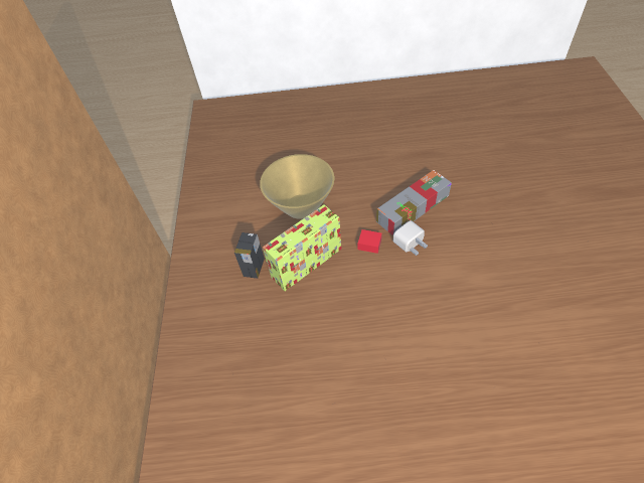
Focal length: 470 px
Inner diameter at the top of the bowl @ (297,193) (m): 0.13
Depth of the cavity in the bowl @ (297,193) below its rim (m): 0.07
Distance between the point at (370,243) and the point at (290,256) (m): 0.16
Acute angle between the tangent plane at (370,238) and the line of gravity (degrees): 90
